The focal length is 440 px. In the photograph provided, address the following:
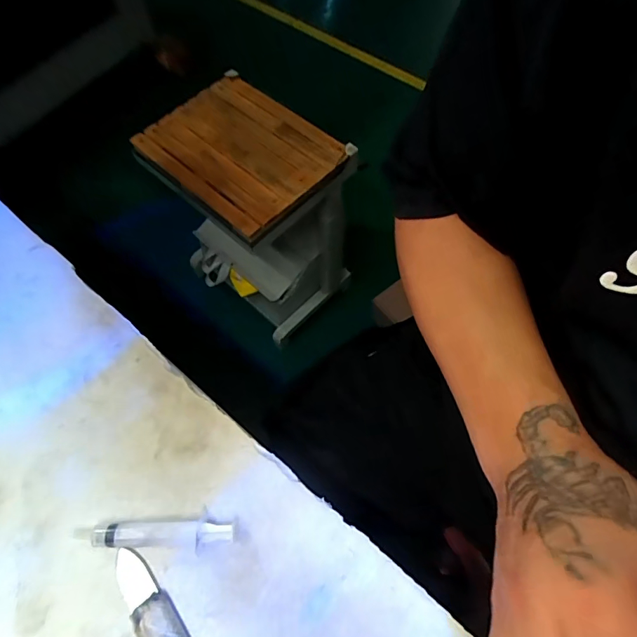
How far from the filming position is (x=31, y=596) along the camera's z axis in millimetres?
328

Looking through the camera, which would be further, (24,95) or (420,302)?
(24,95)

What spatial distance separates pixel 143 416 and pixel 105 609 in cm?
14.1

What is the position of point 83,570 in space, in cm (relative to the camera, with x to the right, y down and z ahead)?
(-17.6, 18.9, 33.3)

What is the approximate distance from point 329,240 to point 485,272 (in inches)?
29.96

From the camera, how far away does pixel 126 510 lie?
1.150 ft

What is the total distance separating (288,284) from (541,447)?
2.794ft

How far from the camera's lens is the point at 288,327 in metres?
1.16

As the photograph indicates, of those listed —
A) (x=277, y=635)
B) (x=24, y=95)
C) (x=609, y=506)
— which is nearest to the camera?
(x=609, y=506)

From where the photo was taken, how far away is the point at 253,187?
0.81m

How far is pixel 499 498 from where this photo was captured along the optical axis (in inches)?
9.69

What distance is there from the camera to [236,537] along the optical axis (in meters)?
0.34

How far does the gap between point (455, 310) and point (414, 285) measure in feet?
0.13

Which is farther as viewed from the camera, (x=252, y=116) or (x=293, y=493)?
(x=252, y=116)

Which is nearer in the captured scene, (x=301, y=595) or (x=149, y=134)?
(x=301, y=595)

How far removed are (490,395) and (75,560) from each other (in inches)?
12.78

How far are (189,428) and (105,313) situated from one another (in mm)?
147

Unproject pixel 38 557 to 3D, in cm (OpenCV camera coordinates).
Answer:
(-21.3, 18.2, 33.8)

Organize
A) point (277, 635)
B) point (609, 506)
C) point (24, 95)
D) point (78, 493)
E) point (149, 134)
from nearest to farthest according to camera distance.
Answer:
point (609, 506) < point (277, 635) < point (78, 493) < point (149, 134) < point (24, 95)

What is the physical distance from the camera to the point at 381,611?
317 mm

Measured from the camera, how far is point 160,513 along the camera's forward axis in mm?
349

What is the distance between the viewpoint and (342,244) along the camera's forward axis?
1111mm

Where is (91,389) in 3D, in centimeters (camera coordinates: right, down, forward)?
(-20.1, 6.3, 39.5)
